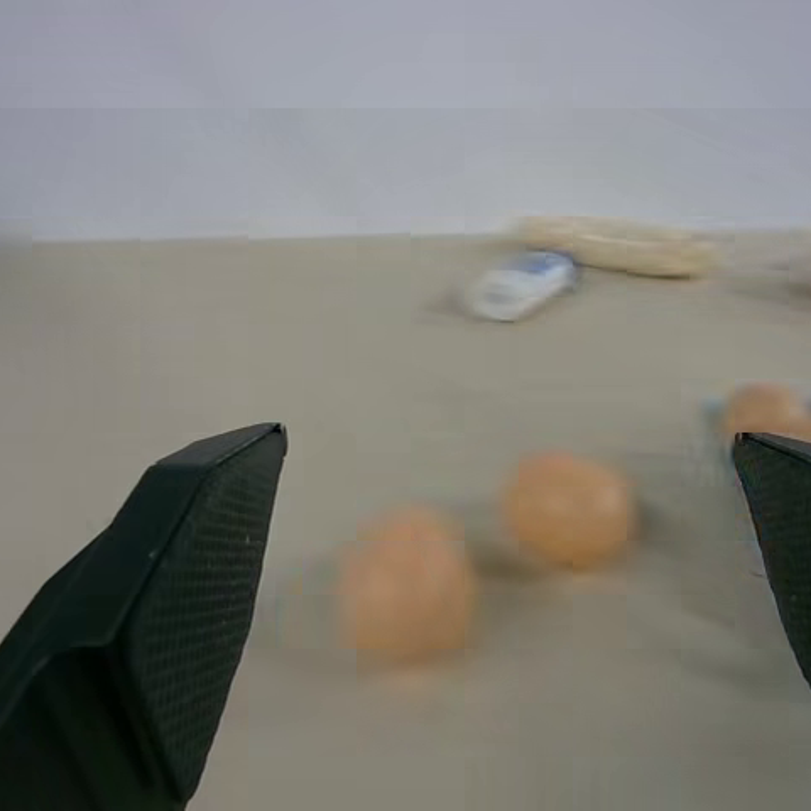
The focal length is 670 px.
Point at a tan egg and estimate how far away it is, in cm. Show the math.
Position in the image: (568, 506)
Endpoints: (509, 486), (631, 535)
Span in the image = √((631 - 509)² + (535 - 486)²) = 131 px
Actual span ≈ 4.5 cm
Depth = focal length × actual span / span in the image = 670 × 4.5 / 131 = 23.0 cm
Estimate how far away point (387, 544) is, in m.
0.194
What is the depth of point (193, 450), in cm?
8.5
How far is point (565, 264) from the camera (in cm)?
51.2
